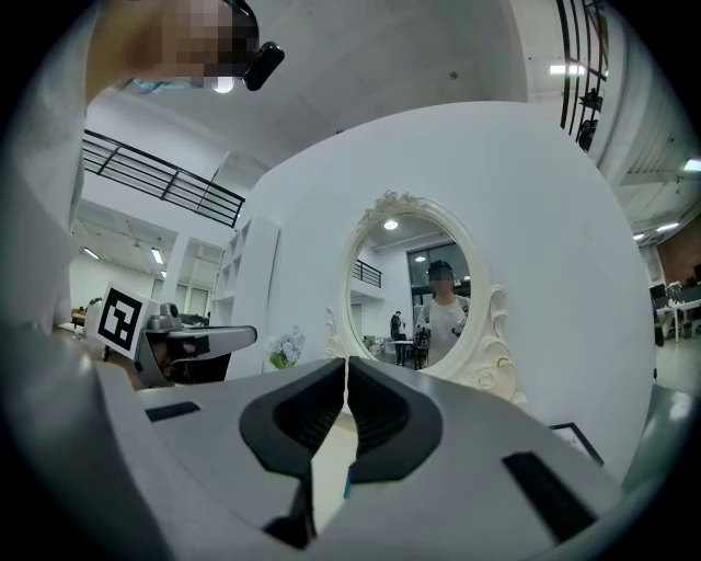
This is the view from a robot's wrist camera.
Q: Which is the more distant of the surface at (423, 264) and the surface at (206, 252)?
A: surface at (206, 252)
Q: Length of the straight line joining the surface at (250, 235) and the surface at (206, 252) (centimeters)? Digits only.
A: 272.5
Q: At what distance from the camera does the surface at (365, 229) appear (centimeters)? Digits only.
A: 68.2
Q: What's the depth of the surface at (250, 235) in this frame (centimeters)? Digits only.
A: 116.6
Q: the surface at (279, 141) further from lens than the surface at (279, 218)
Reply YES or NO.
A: YES
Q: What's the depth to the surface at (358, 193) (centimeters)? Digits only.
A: 80.5
